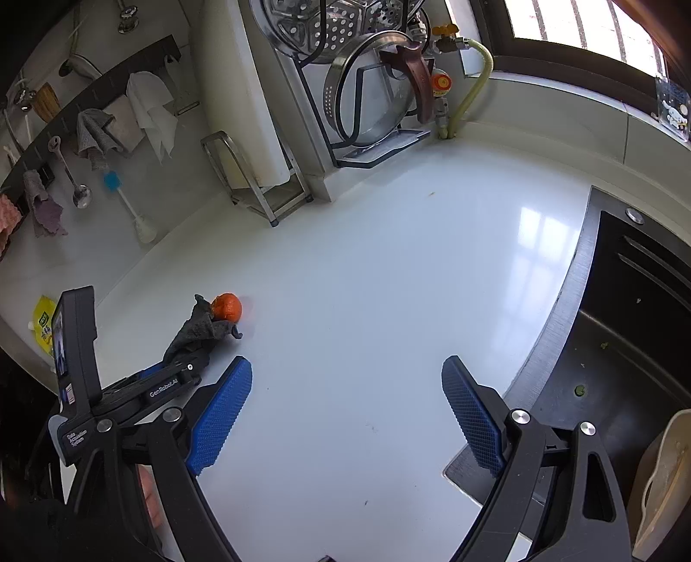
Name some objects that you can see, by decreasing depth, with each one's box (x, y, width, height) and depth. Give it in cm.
- metal cutting board stand: [201, 127, 112, 100], 37.9 cm
- metal cutting board stand: [291, 0, 139, 169], 35.6 cm
- metal pot lid: [323, 31, 94, 116], 31.0 cm

